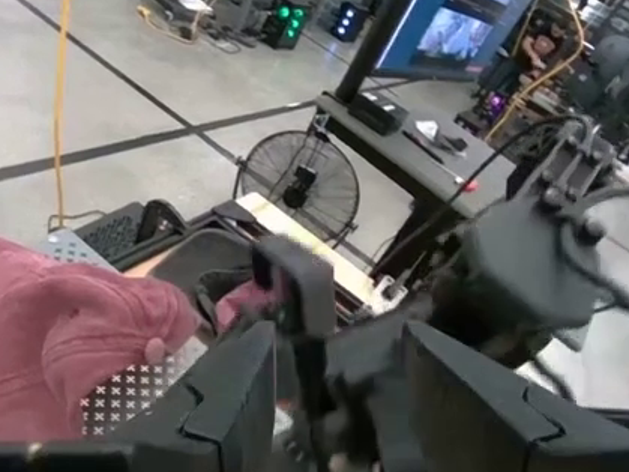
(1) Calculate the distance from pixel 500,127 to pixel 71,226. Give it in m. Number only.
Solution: 2.75
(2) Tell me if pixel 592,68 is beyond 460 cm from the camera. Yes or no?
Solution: no
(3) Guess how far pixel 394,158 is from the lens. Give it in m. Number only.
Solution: 1.11
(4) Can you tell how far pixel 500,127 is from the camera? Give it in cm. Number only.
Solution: 335
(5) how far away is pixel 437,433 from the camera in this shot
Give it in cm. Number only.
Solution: 9
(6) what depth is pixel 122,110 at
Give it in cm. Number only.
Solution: 269
